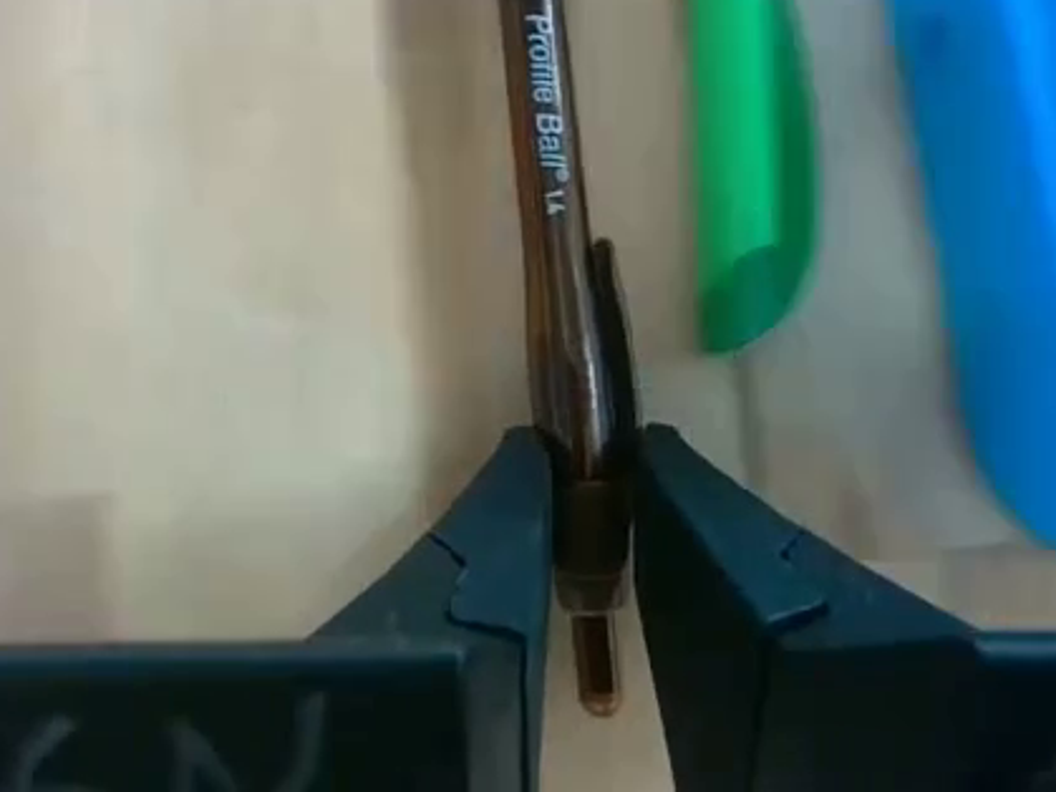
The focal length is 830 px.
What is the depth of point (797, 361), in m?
0.113
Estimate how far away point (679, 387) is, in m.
0.112
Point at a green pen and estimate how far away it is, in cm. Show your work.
Position in the image: (747, 59)
Edges: (694, 119), (810, 115)
Size in the image = √((810 − 694)² + (119 − 115)²) = 116 px
Actual size ≈ 1.6 cm
Distance from the camera = focal length × actual size / size in the image = 830 × 1.6 / 116 = 11.4 cm
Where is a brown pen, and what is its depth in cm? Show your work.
Position in the image: (578, 359)
Edges: (526, 302), (619, 292)
Size in the image = √((619 − 526)² + (302 − 292)²) = 94 px
Actual size ≈ 1.2 cm
Distance from the camera = focal length × actual size / size in the image = 830 × 1.2 / 94 = 10.6 cm
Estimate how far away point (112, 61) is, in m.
0.115
